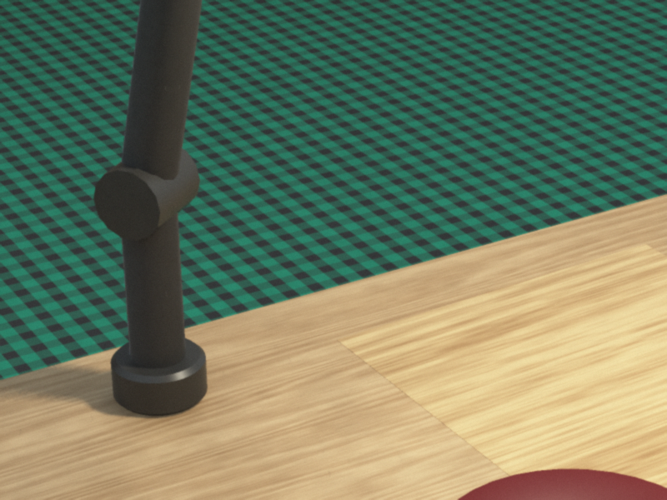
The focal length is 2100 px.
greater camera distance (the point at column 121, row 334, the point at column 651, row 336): point at column 121, row 334
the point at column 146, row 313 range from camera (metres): 1.57
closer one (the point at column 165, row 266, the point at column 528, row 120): point at column 165, row 266
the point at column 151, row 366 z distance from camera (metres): 1.59
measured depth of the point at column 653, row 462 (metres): 1.52
